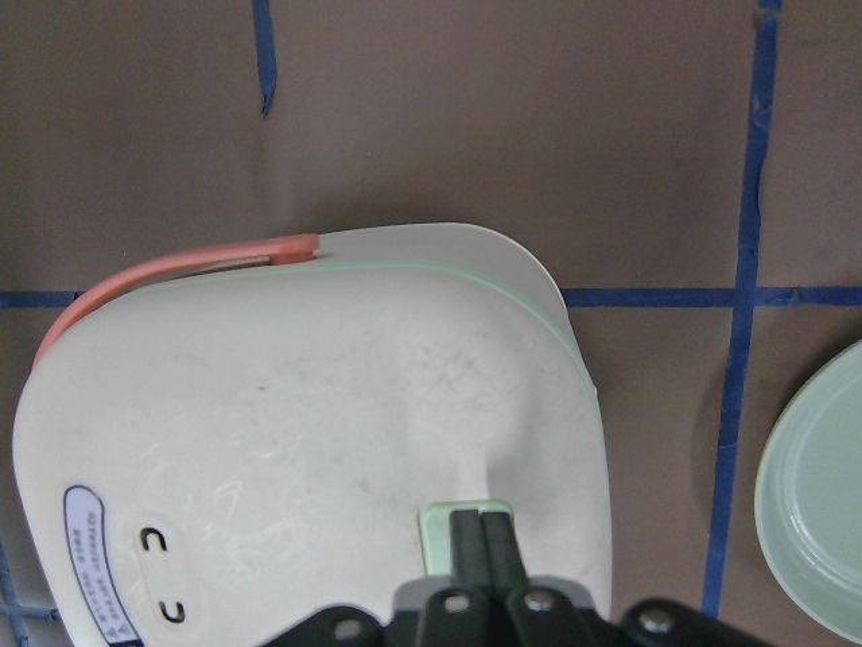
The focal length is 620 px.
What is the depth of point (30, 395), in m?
0.18
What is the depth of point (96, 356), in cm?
17.5
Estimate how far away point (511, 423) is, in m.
0.16
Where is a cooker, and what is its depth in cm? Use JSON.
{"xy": [309, 433], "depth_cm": 16.7}
